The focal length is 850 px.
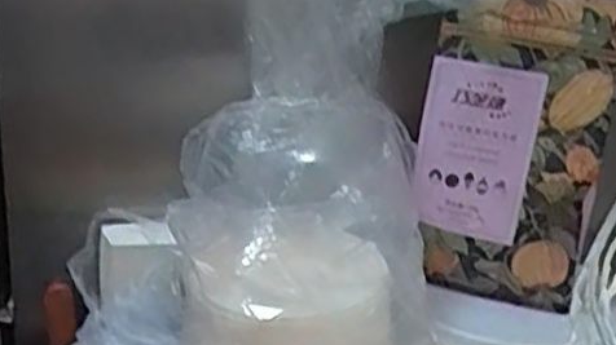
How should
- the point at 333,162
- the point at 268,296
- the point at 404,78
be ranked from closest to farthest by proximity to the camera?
the point at 268,296
the point at 333,162
the point at 404,78

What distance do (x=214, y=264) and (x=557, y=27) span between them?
387 millimetres

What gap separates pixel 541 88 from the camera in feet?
2.456

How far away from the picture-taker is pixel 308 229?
54.9cm

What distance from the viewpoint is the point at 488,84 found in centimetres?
75.7

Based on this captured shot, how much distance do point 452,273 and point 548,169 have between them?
0.135m

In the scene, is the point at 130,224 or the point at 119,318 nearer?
the point at 119,318

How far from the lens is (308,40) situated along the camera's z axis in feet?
2.651

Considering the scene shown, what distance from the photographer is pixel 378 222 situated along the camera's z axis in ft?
2.243

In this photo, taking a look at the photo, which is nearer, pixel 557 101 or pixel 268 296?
pixel 268 296

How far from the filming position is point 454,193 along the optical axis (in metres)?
0.779

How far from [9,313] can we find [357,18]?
45.5cm

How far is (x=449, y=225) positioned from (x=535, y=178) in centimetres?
9.0

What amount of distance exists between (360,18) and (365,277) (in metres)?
0.298

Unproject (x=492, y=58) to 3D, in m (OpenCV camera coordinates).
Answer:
(0.168, -0.104, 0.774)

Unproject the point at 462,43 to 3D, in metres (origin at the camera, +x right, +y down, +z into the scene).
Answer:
(0.140, -0.117, 0.768)

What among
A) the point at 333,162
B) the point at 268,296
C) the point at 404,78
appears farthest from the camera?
the point at 404,78

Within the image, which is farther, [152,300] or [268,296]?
[152,300]

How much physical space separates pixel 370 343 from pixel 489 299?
0.877 ft

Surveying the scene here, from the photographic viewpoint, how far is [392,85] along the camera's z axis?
82.7 cm

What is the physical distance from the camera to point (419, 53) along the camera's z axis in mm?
806

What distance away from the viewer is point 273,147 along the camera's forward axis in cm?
69.3

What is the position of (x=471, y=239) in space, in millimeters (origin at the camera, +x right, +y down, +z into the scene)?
(151, 62, 782)
